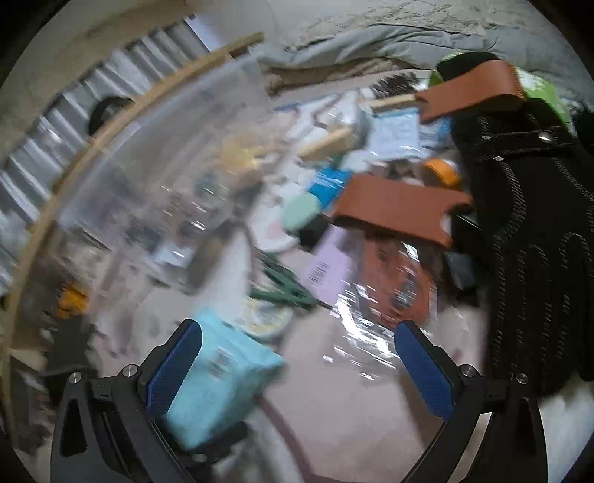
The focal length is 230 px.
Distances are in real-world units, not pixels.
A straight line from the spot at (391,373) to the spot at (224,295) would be nineteen centimetres long.
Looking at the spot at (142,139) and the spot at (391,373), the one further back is the spot at (142,139).
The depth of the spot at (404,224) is fourteen centimetres.
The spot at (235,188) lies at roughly thirty-one centimetres from the camera.
